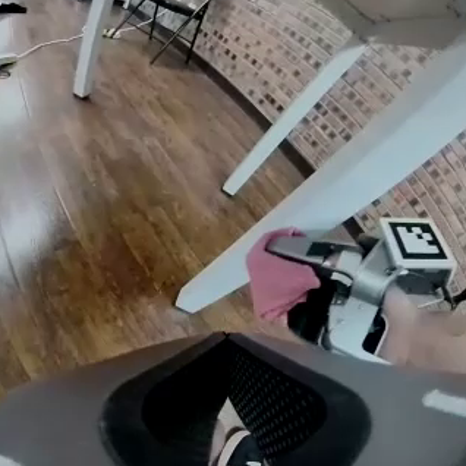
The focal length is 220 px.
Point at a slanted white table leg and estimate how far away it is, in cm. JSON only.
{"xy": [356, 172], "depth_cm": 20.4}
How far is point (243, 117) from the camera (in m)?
1.453
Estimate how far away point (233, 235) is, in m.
0.777
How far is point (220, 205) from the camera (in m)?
0.824
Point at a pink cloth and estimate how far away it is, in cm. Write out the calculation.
Position in the image: (282, 283)
Opposite edges: (250, 283), (303, 264)
Size in the image = √((303 - 250)² + (283 - 264)²) = 56 px
Actual size ≈ 5.9 cm
Distance from the camera = focal length · actual size / size in the image = 220 · 5.9 / 56 = 23.2 cm
